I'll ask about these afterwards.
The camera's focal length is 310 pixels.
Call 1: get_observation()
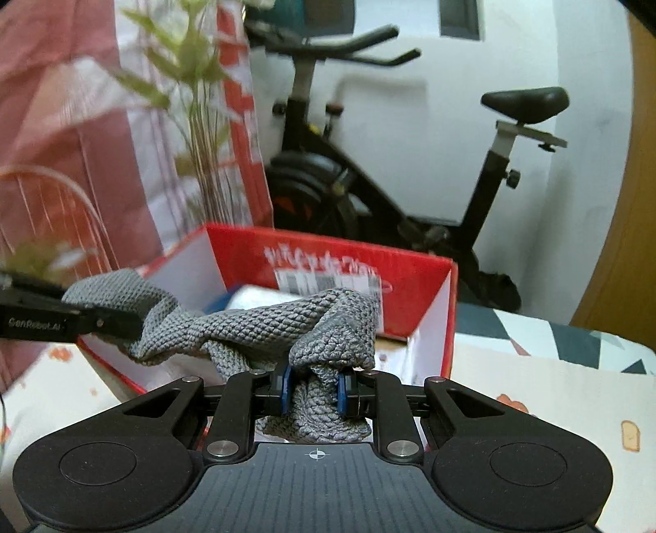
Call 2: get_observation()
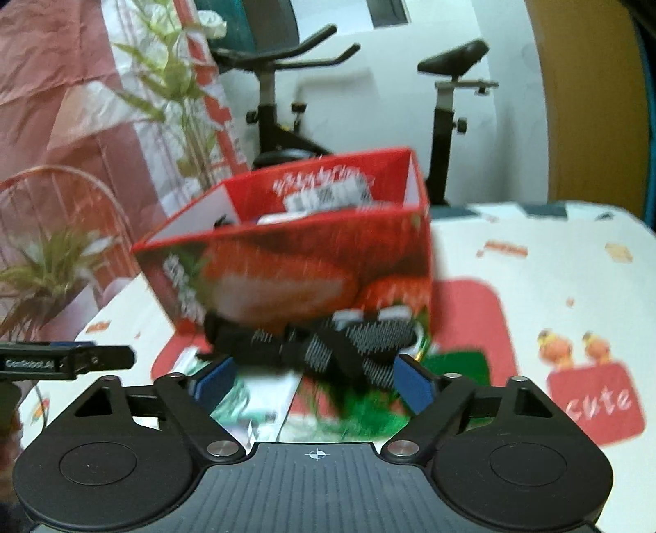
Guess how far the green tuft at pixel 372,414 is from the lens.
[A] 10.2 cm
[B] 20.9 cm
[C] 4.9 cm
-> [B] 20.9 cm
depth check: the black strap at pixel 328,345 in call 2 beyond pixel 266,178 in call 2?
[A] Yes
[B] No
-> [B] No
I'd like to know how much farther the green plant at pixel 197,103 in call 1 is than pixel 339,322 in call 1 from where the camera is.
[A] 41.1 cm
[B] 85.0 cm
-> [A] 41.1 cm
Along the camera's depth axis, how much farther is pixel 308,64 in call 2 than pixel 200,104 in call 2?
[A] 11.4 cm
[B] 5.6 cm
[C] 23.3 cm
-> [C] 23.3 cm
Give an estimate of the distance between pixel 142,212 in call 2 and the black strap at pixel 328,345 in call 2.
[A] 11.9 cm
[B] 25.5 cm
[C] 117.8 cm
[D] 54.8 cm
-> [D] 54.8 cm
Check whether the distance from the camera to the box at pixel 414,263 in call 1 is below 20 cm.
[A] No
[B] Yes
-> [A] No
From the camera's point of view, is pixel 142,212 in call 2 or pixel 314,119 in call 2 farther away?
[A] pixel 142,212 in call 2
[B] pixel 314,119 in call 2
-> [B] pixel 314,119 in call 2
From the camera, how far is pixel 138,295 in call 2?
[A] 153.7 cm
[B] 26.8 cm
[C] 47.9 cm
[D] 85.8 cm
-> [C] 47.9 cm
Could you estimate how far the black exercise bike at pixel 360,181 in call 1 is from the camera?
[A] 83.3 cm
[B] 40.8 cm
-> [A] 83.3 cm
